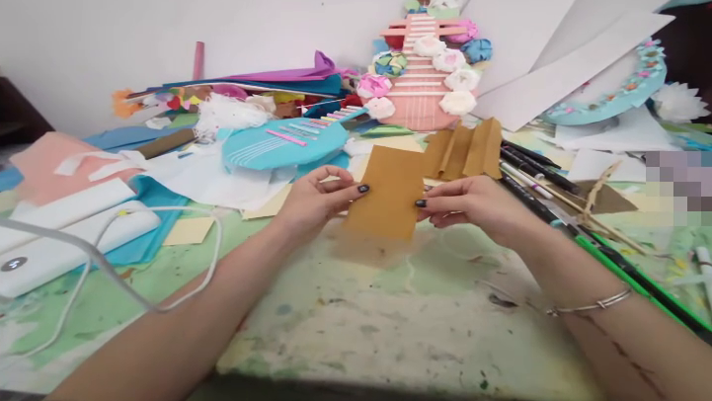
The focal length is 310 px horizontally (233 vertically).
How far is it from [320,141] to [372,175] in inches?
7.44

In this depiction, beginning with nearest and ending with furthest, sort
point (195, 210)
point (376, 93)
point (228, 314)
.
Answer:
point (228, 314) → point (195, 210) → point (376, 93)

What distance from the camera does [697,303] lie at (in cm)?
30.1

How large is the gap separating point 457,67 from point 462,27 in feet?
0.500

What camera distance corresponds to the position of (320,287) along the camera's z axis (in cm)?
35.9

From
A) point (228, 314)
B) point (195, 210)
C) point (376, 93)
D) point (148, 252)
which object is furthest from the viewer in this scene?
point (376, 93)

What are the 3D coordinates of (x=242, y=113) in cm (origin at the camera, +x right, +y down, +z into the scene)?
(-22.5, -22.7, 59.4)

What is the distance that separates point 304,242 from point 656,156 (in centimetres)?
52.2

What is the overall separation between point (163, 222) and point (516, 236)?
433 mm

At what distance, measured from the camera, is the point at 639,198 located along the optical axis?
41.1 centimetres

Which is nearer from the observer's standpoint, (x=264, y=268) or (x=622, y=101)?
(x=264, y=268)

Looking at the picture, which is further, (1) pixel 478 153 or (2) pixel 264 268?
(1) pixel 478 153

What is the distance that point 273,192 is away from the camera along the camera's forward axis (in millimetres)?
483

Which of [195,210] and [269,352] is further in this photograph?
[195,210]

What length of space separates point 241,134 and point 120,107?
1.591 ft

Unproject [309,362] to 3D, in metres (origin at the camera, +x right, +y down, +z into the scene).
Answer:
(-0.037, 0.172, 0.309)

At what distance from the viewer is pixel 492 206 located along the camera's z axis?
292 millimetres

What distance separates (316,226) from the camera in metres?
0.358

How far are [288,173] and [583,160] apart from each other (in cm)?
48.3

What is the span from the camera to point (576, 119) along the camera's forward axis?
0.522m

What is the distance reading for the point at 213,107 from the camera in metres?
0.617

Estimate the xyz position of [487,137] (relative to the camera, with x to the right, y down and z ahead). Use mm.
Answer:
(239, -151, 531)

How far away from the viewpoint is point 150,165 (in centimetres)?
54.7
